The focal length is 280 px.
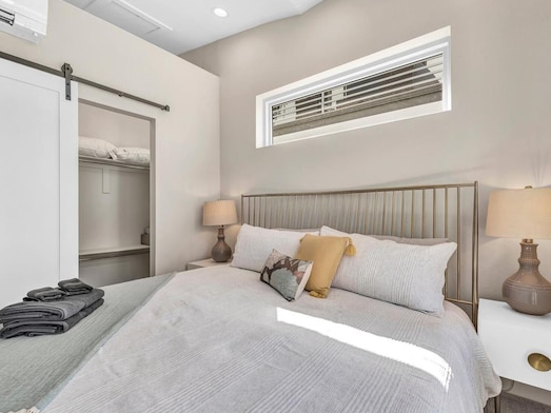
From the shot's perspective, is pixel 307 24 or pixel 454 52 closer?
pixel 454 52

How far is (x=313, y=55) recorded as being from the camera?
2720 mm

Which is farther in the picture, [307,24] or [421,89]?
[307,24]

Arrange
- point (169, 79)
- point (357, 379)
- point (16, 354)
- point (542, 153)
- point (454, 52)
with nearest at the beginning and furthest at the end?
point (357, 379)
point (16, 354)
point (542, 153)
point (454, 52)
point (169, 79)

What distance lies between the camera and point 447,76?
2061 millimetres

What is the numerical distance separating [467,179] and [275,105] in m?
2.07

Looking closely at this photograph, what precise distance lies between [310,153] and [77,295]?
2061 mm

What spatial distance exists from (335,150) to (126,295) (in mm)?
1937

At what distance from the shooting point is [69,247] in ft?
7.28

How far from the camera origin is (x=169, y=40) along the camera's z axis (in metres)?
3.39

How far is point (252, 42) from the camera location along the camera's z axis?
317cm

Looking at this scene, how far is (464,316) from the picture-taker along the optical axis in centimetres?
145

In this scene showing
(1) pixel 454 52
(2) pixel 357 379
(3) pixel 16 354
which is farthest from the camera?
(1) pixel 454 52

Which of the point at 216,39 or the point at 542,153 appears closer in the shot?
the point at 542,153

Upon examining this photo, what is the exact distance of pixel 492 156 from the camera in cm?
177

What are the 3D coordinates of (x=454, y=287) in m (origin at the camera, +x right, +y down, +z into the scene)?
(1.21, 0.55, 1.86)

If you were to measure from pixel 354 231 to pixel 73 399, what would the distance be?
2.00m

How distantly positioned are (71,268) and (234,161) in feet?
6.14

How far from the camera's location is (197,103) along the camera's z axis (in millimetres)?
3266

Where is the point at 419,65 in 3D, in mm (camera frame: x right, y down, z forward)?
(1143, -1107, 2221)

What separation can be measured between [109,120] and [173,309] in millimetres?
3264

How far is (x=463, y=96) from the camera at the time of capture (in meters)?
1.90

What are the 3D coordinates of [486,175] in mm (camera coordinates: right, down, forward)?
(1359, -198, 1784)
